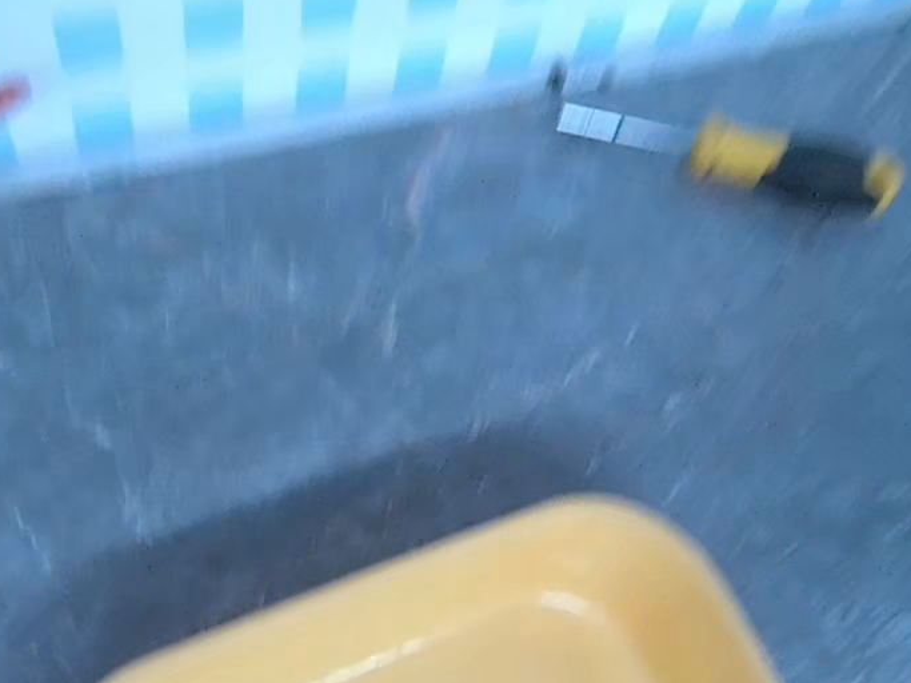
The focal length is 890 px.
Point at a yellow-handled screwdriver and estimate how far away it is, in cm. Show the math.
Position in the image: (824, 172)
Edges: (560, 116), (901, 187)
Size in pixels = √((901 - 560)² + (187 - 116)²) = 348 px
Actual size ≈ 18.2 cm
Distance from the camera = focal length · actual size / size in pixels = 890 · 18.2 / 348 = 46.5 cm
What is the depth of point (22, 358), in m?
0.391
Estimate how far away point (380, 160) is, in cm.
46.6
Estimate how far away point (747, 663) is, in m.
0.313
